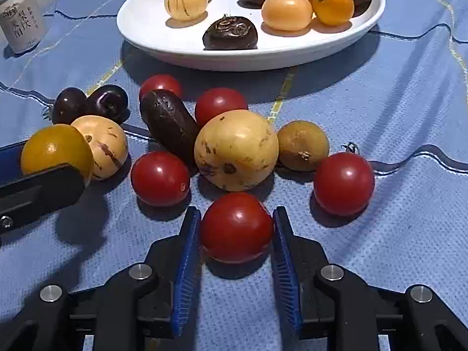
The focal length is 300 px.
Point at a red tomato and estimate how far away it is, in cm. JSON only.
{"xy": [236, 229], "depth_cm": 11.1}
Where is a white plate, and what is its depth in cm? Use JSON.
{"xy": [144, 22], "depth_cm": 27.5}
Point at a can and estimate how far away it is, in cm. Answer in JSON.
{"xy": [19, 17], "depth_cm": 30.4}
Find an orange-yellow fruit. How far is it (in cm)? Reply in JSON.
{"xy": [54, 145], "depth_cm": 11.4}
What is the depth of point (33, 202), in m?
0.093
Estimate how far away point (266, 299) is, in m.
0.115
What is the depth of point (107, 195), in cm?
16.2
